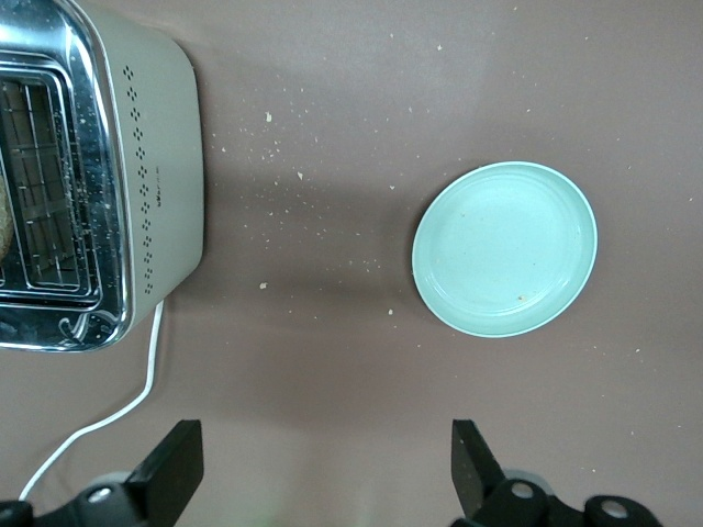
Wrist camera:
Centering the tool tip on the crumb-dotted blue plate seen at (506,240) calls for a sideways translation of 18 centimeters right.
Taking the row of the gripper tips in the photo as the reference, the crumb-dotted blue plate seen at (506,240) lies above it.
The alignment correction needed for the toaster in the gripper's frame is 15 centimeters left and 13 centimeters up.
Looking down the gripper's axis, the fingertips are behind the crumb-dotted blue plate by 32 centimeters.
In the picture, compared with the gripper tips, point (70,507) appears lower.
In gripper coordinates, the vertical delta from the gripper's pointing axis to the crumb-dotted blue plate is 7 centimeters up.
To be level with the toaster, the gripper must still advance 11 centimeters.
